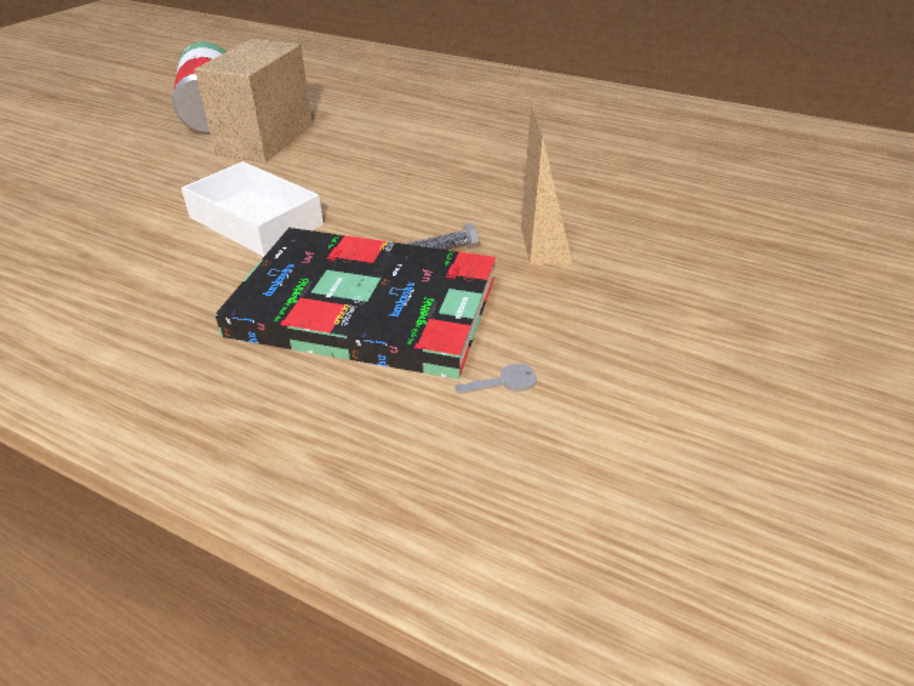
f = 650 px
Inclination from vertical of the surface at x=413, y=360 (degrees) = 0
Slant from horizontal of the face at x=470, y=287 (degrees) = 0
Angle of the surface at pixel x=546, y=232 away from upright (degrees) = 0
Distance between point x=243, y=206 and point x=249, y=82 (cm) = 12.5
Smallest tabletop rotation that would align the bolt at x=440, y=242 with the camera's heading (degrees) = 66
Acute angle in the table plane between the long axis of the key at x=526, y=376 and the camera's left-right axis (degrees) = 16
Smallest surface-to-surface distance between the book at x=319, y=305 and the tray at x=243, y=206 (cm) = 0.9
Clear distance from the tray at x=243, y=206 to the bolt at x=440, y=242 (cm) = 9.1
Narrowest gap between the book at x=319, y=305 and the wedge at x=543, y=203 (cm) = 3.7
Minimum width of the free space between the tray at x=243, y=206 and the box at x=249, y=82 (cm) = 5.9
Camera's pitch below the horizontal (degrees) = 41
